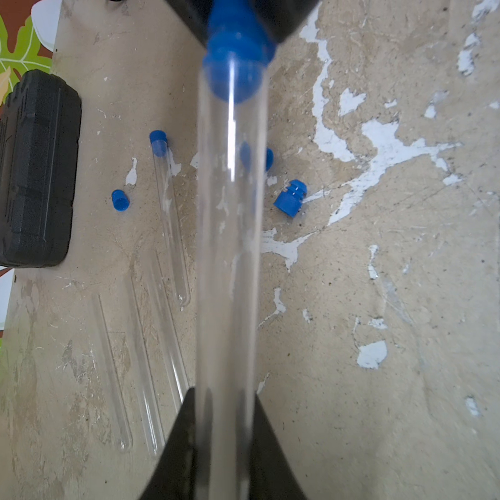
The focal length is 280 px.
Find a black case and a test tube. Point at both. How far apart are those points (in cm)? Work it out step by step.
Black case: pixel (31, 195), depth ~ 34.5 cm
Test tube: pixel (170, 221), depth ~ 26.3 cm
Difference across the image ~ 18.9 cm
Depth difference = 34.5 - 26.3 = 8.2 cm
Total distance = sqrt(difference across the image**2 + depth difference**2) = sqrt(18.9**2 + 8.2**2) = 20.6 cm
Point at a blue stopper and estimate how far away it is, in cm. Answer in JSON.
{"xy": [289, 200], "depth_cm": 18.0}
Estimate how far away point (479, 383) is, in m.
0.125
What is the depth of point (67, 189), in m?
0.384
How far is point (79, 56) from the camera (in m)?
0.446
